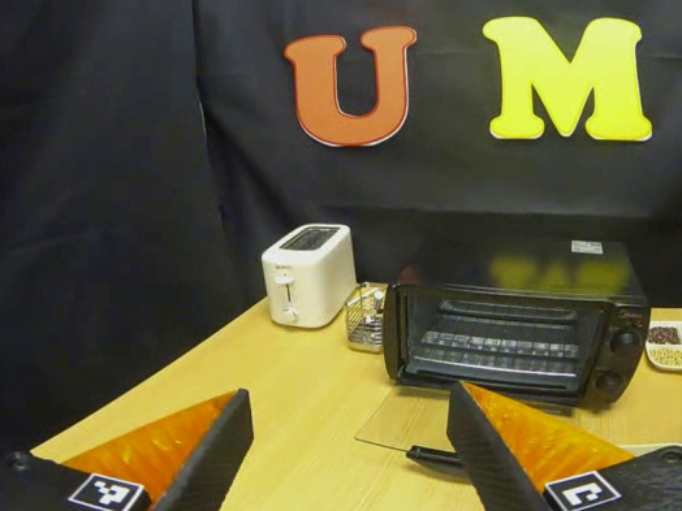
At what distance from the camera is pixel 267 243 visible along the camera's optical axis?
1.044 meters

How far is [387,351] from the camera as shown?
55.5 cm

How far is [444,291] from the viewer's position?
477 mm

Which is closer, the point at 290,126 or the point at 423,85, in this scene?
the point at 423,85

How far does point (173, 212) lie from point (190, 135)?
207mm

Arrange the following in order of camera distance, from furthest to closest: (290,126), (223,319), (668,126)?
1. (223,319)
2. (290,126)
3. (668,126)

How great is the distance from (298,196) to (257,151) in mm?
159

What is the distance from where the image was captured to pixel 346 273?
0.809m

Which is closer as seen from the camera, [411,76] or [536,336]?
[536,336]

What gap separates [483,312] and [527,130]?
0.409 meters

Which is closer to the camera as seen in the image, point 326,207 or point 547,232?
point 547,232

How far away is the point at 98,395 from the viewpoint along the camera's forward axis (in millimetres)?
804

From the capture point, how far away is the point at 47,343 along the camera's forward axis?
69.9 centimetres

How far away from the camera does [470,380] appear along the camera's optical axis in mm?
523

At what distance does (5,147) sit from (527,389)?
0.974 metres

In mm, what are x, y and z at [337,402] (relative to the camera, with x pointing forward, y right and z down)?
(553, -6, 235)

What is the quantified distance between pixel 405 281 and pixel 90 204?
2.142 ft

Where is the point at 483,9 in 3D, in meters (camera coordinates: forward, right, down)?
(0.660, 0.284, -0.553)

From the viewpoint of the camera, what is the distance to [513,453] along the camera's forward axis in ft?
0.318

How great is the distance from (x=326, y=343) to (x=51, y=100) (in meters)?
0.744

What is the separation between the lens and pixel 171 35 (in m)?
0.773

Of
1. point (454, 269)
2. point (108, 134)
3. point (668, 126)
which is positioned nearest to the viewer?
point (454, 269)

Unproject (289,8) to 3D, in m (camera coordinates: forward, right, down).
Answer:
(0.804, -0.127, -0.647)
